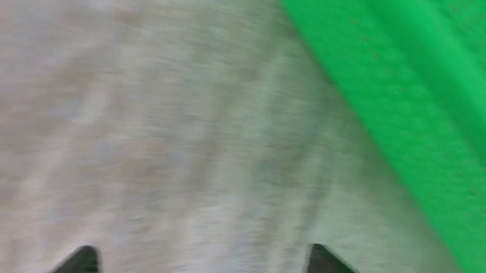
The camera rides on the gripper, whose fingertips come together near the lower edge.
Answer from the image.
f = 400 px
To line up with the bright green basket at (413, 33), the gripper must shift right.
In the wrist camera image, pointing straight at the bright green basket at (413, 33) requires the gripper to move up.
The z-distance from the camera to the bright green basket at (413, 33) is 0.10 meters.
